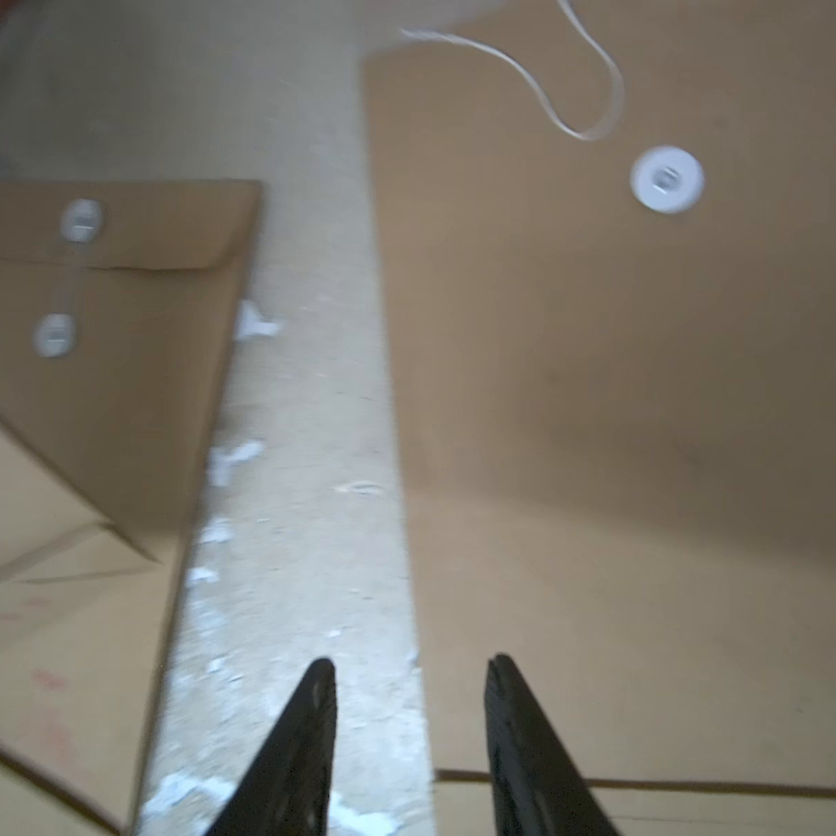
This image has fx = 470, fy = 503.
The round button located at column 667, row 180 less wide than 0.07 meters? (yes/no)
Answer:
Yes
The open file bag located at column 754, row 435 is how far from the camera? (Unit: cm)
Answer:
16.7
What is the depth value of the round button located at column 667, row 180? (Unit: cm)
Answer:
18.5
